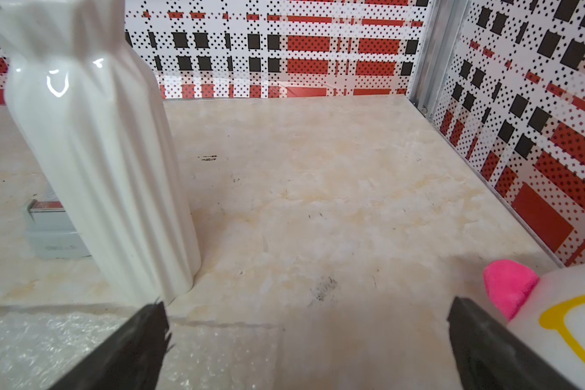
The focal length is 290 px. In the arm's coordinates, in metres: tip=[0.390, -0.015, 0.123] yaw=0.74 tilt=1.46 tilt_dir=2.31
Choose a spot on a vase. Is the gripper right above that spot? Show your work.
Vase: pixel (81, 88)
Going straight down, the gripper lands: below the image
Gap right in the image: about -0.096 m
Gap up in the image: about 0.063 m
Image right, in the arm's axes = (cos(yaw), sin(yaw)) = (cos(0.74), sin(0.74)) = (0.738, 0.674)
Image up, in the arm's axes = (-sin(yaw), cos(yaw)) = (-0.674, 0.738)
Move = gap right * image right + gap up * image up = -0.096 * (0.738, 0.674) + 0.063 * (-0.674, 0.738) = (-0.113, -0.018) m
New position = tip + move = (0.390, -0.015) + (-0.113, -0.018) = (0.277, -0.033) m
Length of the move = sqrt((-0.113)^2 + (-0.018)^2) = 0.114 m
Lined up (within 0.02 m)? 0.114 >= 0.02, so no
